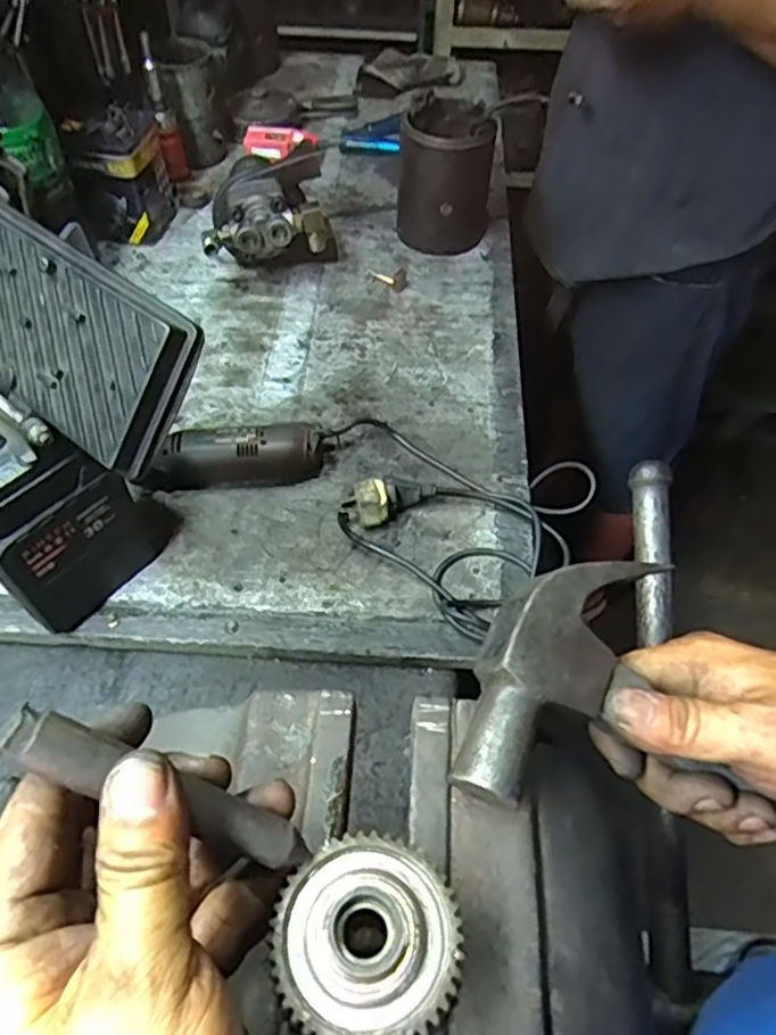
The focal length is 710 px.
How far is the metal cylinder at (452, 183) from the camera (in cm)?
87.8
